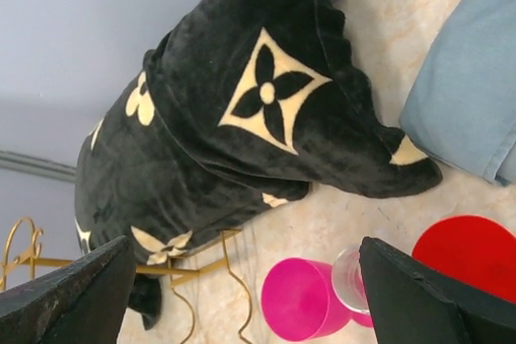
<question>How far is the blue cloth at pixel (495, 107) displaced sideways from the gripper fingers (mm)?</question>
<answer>257 mm right.</answer>
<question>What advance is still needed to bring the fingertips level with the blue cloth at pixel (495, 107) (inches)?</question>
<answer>10.2 in.</answer>
